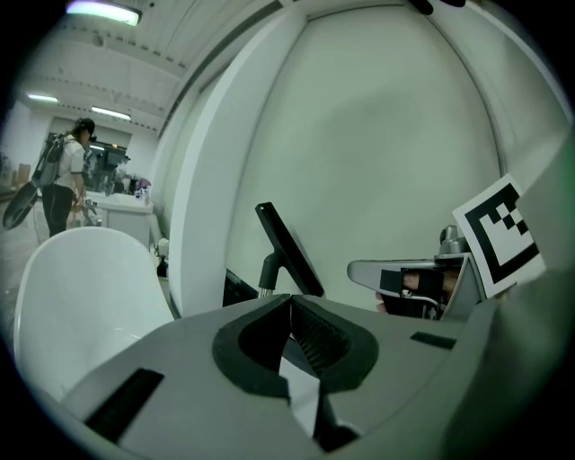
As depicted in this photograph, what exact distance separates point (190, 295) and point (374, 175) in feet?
2.39

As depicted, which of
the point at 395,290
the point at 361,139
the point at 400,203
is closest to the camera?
the point at 395,290

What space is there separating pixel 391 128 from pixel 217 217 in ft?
1.98

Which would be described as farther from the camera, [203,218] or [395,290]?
[203,218]

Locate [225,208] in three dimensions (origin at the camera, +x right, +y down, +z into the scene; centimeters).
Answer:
(-24.8, -7.6, 49.9)

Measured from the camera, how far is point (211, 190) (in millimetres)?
439

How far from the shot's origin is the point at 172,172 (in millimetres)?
1164

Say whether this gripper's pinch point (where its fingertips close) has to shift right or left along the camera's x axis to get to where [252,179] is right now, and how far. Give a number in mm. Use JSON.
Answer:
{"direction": "left", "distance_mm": 143}

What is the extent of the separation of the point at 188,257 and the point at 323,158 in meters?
0.55

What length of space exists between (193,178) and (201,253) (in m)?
0.28

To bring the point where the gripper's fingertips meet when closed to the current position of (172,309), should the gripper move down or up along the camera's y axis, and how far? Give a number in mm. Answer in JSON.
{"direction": "down", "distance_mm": 337}

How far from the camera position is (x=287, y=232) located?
1.047 feet

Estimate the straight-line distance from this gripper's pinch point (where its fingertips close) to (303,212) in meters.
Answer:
0.26

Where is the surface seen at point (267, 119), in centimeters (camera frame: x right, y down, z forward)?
(-8.6, -44.1, 45.7)

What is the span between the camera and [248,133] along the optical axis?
477 mm

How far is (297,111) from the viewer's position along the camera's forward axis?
37.7 cm

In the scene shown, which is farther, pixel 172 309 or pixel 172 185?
pixel 172 185

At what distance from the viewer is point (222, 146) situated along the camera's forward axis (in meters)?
0.42

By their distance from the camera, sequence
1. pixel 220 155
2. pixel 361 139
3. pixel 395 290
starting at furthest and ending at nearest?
pixel 220 155 > pixel 361 139 > pixel 395 290

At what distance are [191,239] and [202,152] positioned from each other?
0.996 feet

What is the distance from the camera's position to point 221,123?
386 millimetres

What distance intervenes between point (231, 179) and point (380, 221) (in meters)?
0.51

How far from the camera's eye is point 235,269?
496 millimetres

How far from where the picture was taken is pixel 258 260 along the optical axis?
432 mm

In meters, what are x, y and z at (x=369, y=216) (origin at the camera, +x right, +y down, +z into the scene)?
(0.171, -0.026, 0.262)

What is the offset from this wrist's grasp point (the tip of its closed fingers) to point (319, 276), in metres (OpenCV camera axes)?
(0.067, 0.064, 0.207)
